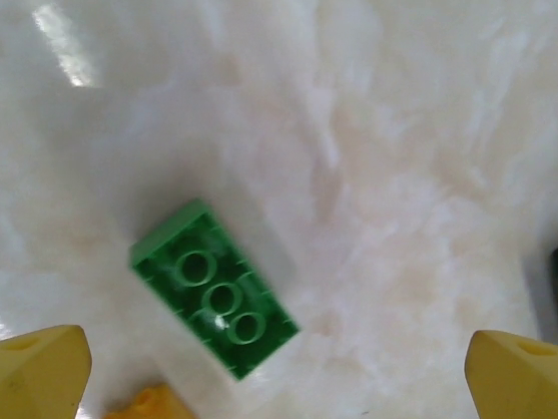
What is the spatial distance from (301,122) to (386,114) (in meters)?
0.041

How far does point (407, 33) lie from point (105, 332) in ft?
0.570

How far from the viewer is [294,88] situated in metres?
0.155

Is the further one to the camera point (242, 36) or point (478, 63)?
point (478, 63)

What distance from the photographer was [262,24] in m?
0.145

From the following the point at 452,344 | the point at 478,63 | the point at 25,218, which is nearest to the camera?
the point at 25,218

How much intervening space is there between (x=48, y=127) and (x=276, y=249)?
9.6 cm

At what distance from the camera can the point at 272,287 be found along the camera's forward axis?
17.3 cm

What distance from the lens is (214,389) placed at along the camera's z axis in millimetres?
174

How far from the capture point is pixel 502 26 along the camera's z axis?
0.184 m

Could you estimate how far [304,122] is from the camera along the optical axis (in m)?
0.160

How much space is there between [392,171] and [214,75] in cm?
9.0

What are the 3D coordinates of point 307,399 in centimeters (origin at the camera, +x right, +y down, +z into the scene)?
(1.4, 9.3, 19.4)

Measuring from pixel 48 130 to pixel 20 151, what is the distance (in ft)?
0.037

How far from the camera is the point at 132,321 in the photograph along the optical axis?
15.4 cm

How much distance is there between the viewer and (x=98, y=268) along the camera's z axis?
14.5cm

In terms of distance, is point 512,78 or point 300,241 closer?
point 300,241

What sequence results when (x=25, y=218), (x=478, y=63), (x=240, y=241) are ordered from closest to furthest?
(x=25, y=218) < (x=240, y=241) < (x=478, y=63)

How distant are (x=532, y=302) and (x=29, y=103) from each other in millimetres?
275

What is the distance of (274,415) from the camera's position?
189 millimetres

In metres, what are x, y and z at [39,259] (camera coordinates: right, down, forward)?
(-0.084, 0.017, 0.137)

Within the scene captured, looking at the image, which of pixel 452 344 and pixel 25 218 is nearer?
pixel 25 218

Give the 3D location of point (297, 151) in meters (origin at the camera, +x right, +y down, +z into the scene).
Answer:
(0.007, -0.024, 0.162)
